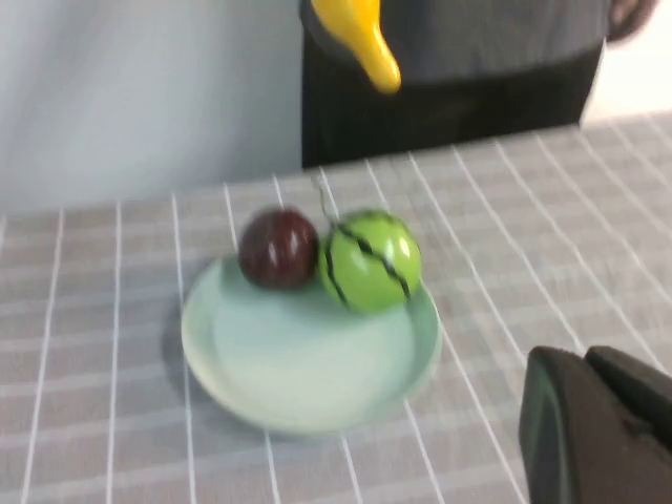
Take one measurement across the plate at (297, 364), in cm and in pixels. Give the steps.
True span ~ 17.9 cm
Opposite edges: (182, 336), (431, 370)
Span in pixels = sqrt((431 - 182)**2 + (370 - 336)**2) = 251 px
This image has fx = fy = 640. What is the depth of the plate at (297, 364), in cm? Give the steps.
Distance = focal length * true span / span in pixels = 640 * 17.9 / 251 = 45.6 cm
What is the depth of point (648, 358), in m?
0.478
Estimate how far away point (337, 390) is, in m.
0.445
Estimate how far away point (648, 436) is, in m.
0.080
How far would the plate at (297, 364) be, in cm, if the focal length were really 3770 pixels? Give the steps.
Distance = focal length * true span / span in pixels = 3770 * 17.9 / 251 = 268.9 cm
